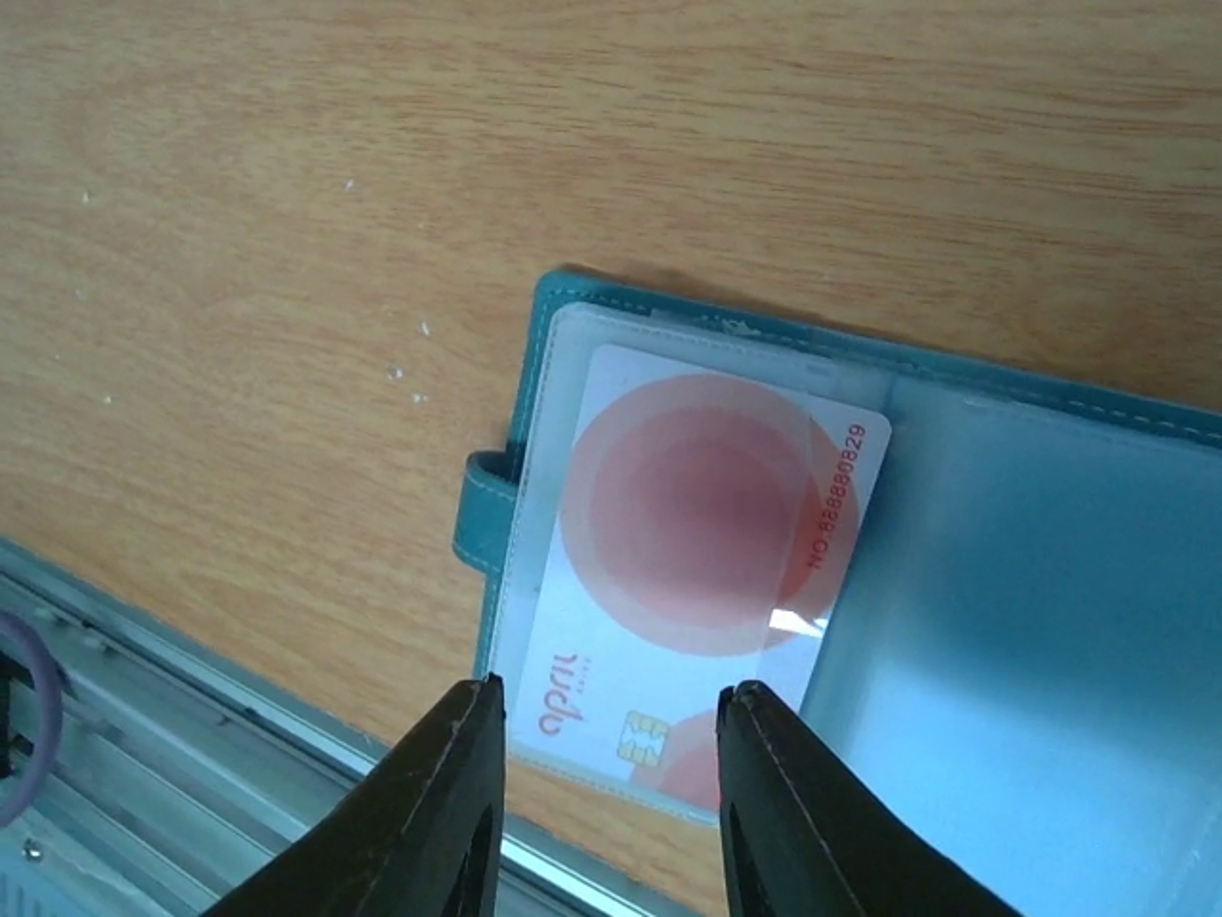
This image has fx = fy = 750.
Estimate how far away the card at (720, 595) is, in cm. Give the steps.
Actual size ~ 5.4 cm
Opposite edges: (549, 550), (826, 624)
Apparent size = sqrt((826 - 549)**2 + (624 - 550)**2) = 287 px
Depth = focal length * actual size / apparent size = 750 * 5.4 / 287 = 14.1 cm
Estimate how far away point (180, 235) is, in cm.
20.9
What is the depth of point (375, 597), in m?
0.20
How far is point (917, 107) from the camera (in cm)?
12.7
